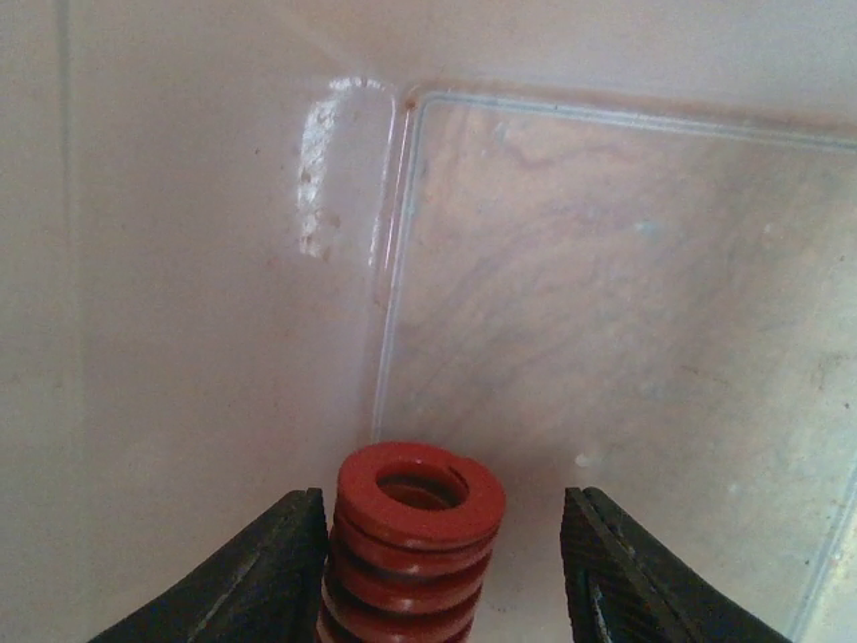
<question>how far is the large red spring @ x=417, y=537 away from the gripper tips</question>
<answer>Approximately 2 centimetres.</answer>
